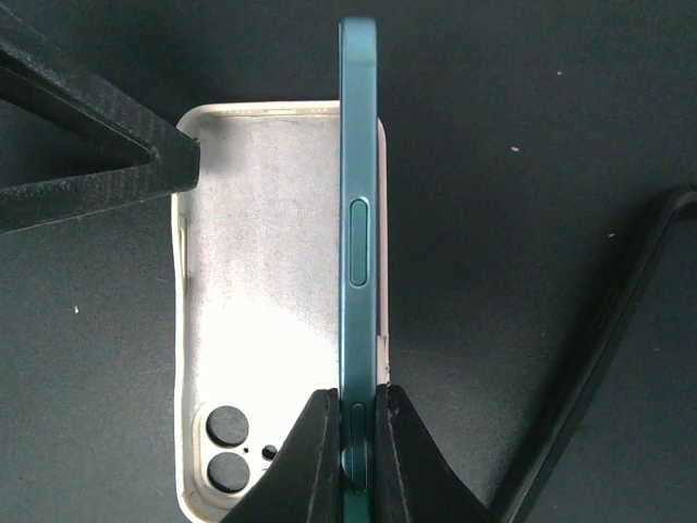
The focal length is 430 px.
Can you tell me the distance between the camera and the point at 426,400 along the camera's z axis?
6.27 inches

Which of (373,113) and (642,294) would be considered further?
(642,294)

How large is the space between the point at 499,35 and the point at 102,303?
18.4 centimetres

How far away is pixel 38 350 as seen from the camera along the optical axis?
0.168 m

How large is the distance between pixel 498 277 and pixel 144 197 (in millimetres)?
124

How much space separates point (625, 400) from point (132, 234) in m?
0.196

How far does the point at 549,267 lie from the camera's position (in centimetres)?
15.7

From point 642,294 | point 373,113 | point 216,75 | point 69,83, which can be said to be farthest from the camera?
point 216,75

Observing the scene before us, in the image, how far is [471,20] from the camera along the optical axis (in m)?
0.159

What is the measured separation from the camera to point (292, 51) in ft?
0.535

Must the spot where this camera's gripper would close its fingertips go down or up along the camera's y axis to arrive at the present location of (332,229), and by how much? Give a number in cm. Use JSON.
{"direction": "up", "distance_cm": 4.6}

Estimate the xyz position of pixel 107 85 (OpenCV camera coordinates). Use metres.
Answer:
(-0.067, -0.050, 0.118)

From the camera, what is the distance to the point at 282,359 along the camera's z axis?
162 millimetres

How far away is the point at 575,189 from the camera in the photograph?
157 millimetres

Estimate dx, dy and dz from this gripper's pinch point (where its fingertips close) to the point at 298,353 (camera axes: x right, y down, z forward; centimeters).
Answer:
(-2.0, 0.1, 6.6)

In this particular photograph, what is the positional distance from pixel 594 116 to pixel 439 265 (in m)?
0.080

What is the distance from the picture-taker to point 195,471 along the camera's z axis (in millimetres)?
164

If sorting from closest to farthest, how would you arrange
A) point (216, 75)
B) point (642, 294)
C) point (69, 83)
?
point (69, 83), point (642, 294), point (216, 75)

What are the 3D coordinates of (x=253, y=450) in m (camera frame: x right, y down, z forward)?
(-0.035, 0.072, 0.162)

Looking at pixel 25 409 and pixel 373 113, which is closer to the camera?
pixel 373 113

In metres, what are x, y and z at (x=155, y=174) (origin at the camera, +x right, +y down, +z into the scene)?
(-0.058, -0.027, 0.129)

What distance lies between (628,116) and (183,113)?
0.552 feet

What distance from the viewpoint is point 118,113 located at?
0.396 ft

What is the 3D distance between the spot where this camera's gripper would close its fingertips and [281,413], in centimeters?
7.5

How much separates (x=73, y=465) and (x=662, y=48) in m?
0.276

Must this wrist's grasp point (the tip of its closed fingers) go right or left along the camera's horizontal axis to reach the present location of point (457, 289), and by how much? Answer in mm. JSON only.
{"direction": "right", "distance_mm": 40}

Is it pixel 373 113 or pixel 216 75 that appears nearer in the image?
pixel 373 113
